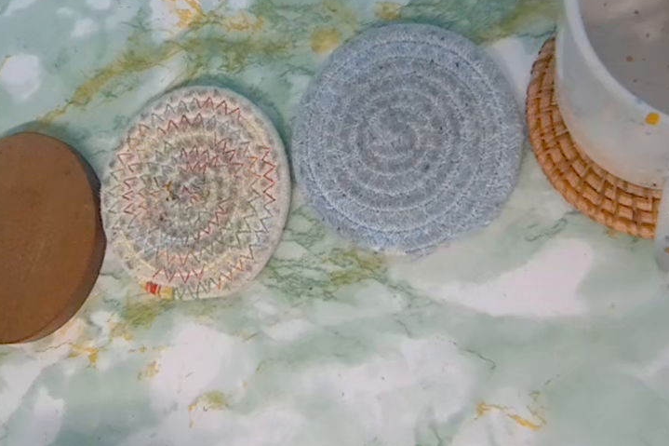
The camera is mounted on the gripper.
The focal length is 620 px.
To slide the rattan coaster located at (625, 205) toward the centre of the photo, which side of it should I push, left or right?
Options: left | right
right
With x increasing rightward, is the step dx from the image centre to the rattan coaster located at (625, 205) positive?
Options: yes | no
yes
